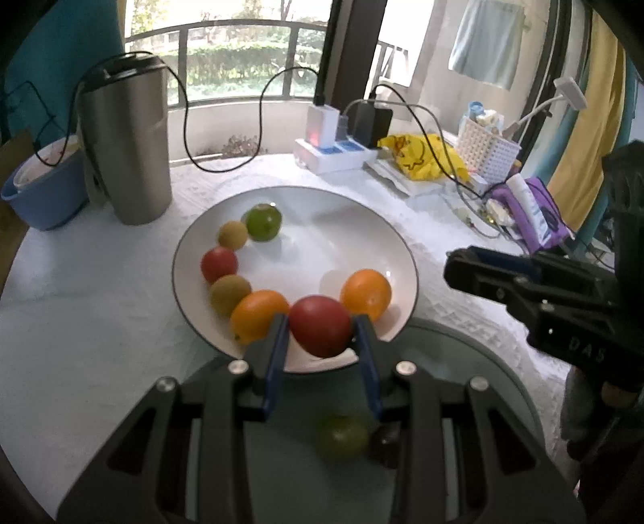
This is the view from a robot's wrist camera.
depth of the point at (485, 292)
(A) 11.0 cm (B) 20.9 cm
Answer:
A
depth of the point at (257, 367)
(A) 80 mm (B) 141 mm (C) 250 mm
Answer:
A
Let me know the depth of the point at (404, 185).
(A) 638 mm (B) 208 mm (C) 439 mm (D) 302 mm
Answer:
D
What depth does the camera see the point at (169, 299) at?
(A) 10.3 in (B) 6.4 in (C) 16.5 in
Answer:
B
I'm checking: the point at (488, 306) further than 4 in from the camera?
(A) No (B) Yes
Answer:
B
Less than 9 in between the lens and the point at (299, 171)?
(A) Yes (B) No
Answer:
B
